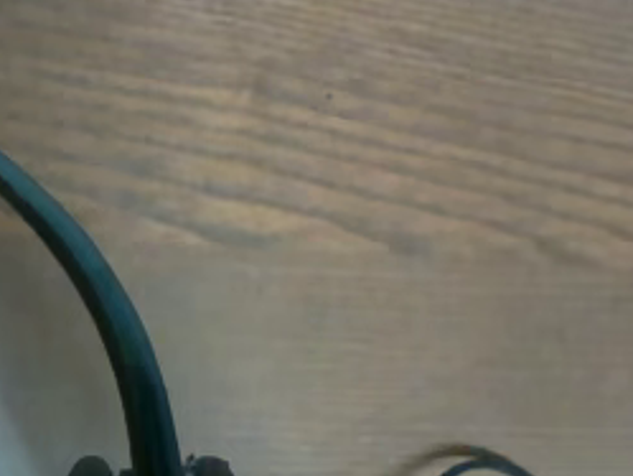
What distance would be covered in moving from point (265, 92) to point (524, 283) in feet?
0.518

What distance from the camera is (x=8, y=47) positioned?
1.053 feet

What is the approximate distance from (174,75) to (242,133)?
0.130 feet

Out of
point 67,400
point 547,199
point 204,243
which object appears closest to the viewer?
point 67,400

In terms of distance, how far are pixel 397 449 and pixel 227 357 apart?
0.091 metres

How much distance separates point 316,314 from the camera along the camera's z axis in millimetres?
374

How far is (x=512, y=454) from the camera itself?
0.413 metres

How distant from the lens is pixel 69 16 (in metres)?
0.334

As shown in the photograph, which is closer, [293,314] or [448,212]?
[293,314]

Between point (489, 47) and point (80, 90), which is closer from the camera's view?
point (80, 90)

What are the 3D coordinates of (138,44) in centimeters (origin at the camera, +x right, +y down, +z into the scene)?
(-7.7, -8.3, 34.6)

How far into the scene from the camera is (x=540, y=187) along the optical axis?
17.10 inches

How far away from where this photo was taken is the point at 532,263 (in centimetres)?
42.8

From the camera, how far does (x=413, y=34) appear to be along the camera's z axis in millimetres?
409

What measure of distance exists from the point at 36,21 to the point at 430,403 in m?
0.244

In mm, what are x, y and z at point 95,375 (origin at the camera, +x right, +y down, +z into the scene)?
(-90, 56, 326)

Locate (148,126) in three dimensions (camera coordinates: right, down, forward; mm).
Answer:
(-72, -48, 345)

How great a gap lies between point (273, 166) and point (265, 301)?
0.196 ft

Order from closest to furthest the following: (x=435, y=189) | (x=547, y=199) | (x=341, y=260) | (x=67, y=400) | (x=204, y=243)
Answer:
(x=67, y=400) → (x=204, y=243) → (x=341, y=260) → (x=435, y=189) → (x=547, y=199)

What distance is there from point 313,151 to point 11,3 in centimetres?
14.7

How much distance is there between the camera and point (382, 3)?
0.403 metres

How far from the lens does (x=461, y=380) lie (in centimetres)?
40.4

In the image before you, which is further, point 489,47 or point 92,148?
point 489,47
